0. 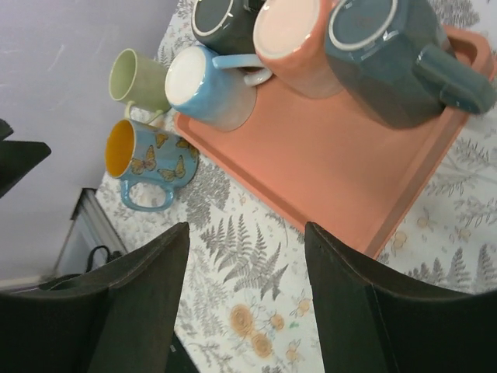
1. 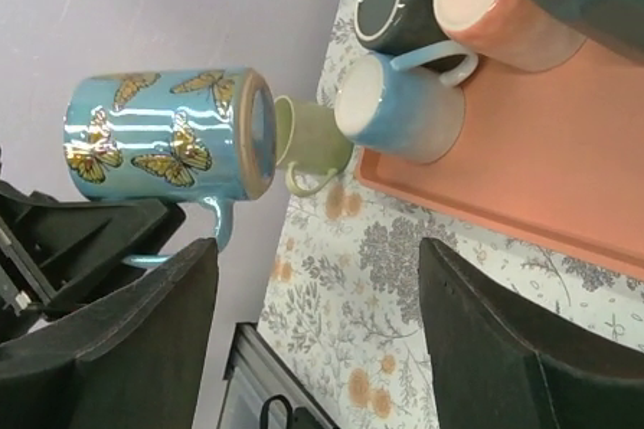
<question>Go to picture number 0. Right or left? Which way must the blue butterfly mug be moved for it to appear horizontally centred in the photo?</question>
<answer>right</answer>
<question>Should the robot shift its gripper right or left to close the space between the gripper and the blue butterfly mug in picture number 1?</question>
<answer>left</answer>
